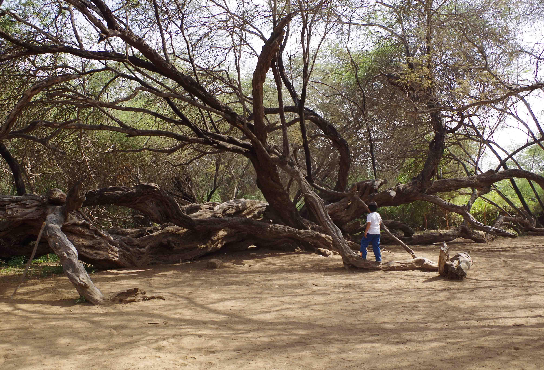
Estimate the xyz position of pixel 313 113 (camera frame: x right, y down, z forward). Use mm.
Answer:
(1082, -1869, 11273)

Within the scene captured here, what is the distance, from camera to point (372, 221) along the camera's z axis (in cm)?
842

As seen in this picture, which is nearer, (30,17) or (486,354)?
(486,354)

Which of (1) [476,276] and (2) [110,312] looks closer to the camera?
(2) [110,312]

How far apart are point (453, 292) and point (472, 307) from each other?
33.3 inches

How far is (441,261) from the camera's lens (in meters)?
7.01

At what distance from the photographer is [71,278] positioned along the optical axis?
17.3 feet

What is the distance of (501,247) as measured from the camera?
34.8 feet

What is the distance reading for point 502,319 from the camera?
178 inches

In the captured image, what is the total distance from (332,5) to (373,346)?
6.61 metres

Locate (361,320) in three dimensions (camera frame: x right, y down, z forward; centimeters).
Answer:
(95, 144, 461)

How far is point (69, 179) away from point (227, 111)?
15.8ft

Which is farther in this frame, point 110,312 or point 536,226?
point 536,226

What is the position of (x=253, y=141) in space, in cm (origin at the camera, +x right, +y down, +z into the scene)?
(-39, -91, 898)

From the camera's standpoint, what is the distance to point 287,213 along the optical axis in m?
10.6

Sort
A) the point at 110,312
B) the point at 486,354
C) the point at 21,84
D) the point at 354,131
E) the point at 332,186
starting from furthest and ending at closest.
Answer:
the point at 332,186 > the point at 354,131 > the point at 21,84 > the point at 110,312 > the point at 486,354

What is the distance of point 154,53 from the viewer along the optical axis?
7880 millimetres

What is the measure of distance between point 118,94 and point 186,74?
3382mm

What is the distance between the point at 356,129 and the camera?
1333 cm

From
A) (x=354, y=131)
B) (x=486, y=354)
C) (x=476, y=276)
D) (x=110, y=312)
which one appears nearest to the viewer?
(x=486, y=354)

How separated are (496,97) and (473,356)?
5999mm

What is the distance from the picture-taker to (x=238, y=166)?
60.1 feet

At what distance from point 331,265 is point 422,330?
13.9 ft
